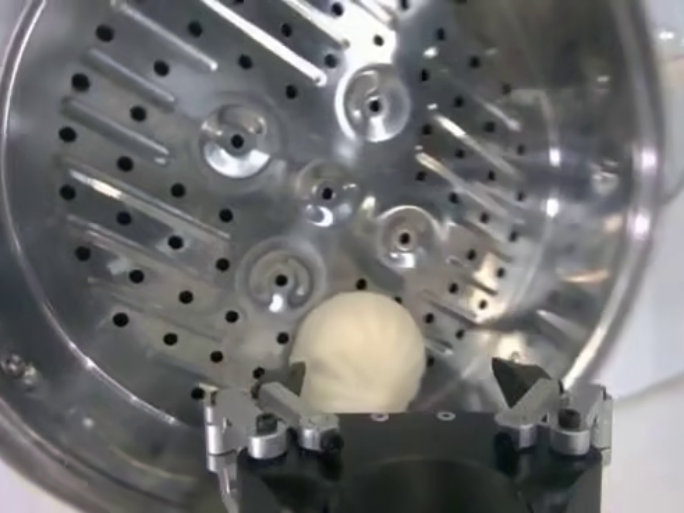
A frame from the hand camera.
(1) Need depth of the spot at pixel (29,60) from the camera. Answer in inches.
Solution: Close to 7.8 inches.
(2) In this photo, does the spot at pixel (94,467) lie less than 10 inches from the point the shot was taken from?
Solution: yes
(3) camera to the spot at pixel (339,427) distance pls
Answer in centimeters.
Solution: The depth is 15.3 centimeters.
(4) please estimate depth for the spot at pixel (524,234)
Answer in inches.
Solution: It's about 10.8 inches away.
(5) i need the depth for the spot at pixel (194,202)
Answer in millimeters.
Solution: Approximately 227 millimeters.
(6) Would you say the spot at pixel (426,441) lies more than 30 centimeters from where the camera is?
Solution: no
